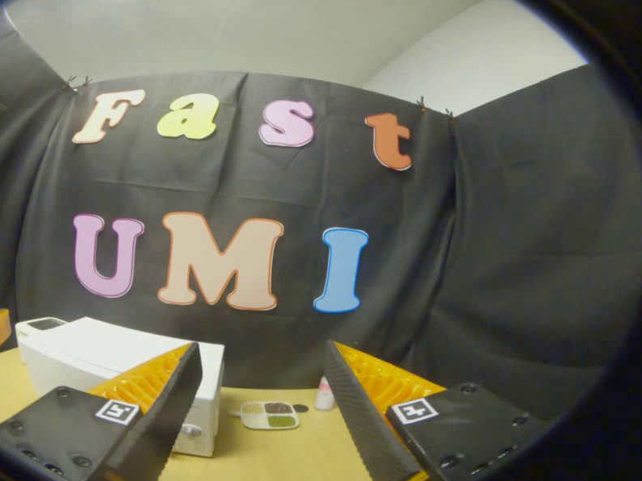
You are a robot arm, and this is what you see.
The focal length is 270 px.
Input: What is the distance between the camera and pixel (154,87)?
1: 20.1 cm
2: 69.7 cm
3: 129.6 cm
4: 37.4 cm
Output: 2
Input: What is the distance between the camera and pixel (160,296)?
1: 99.5 cm
2: 27.8 cm
3: 65.1 cm
4: 42.5 cm
Output: 3
Input: What is the distance between the camera and pixel (274,427)?
1: 93.3 cm
2: 324.0 cm
3: 173.8 cm
4: 50.0 cm
Output: 4
Input: What is the distance between the camera and pixel (300,195)?
1: 19.8 cm
2: 80.4 cm
3: 9.8 cm
4: 39.9 cm
Output: 2
Input: What is the distance between the camera and pixel (169,273)?
1: 34.0 cm
2: 130.4 cm
3: 66.6 cm
Output: 3
Input: What is the distance between the camera and pixel (105,193)?
1: 31.9 cm
2: 60.8 cm
Output: 2
Input: What's the camera depth reading for pixel (357,71)?
1: 186.1 cm
2: 112.4 cm
Output: 1
